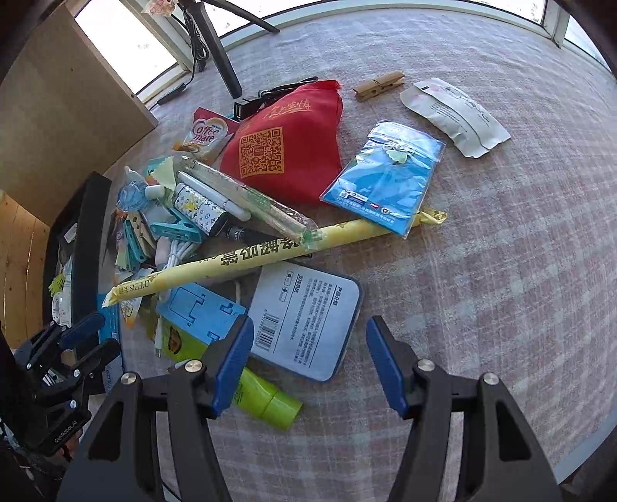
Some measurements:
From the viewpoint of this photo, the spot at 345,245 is 0.167 m away.
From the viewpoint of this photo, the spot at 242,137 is 0.161 m away.
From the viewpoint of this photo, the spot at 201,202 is 0.176 m away.
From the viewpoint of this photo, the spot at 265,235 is 0.163 m away.
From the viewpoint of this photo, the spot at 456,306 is 0.138 m away.
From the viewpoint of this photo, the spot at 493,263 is 0.135 m away.
